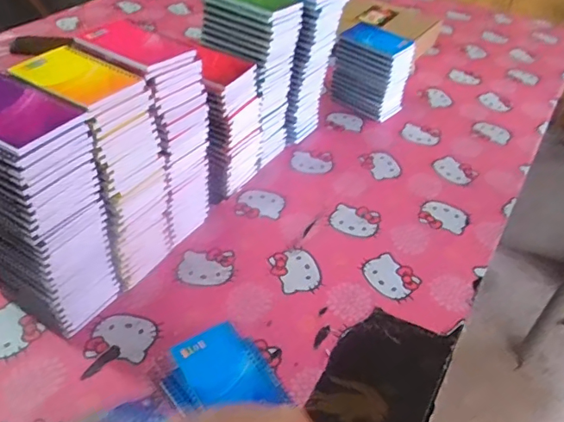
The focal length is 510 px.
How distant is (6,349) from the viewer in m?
0.64

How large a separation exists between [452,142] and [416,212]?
0.961ft

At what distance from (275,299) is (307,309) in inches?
1.86

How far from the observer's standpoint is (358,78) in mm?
1086

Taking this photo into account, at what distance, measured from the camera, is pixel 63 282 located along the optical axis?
0.60 metres

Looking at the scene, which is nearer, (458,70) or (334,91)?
(334,91)

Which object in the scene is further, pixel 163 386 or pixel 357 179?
pixel 357 179

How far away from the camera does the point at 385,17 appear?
136.0 centimetres

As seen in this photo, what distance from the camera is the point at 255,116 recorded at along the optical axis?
33.51 inches

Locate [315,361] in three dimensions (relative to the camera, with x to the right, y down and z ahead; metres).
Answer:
(0.042, 0.192, 0.655)

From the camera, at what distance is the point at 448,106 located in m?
1.17

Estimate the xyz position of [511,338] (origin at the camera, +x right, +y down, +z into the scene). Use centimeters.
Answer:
(87.5, 48.4, 195.5)

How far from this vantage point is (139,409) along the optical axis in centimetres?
58.6

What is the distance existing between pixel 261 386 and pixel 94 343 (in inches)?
8.85

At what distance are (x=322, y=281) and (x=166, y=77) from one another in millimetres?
362

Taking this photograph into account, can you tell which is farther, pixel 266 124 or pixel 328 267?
pixel 266 124

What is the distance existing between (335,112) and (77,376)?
2.518 ft

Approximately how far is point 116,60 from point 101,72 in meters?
0.03

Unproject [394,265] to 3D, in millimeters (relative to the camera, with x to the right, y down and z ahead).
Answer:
(174, 85, 795)

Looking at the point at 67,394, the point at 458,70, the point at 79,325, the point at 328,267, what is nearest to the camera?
the point at 67,394

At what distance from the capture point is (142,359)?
2.104ft

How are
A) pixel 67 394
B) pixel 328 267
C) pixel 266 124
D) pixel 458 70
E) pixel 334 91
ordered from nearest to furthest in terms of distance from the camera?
pixel 67 394 → pixel 328 267 → pixel 266 124 → pixel 334 91 → pixel 458 70

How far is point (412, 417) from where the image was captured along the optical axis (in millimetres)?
614
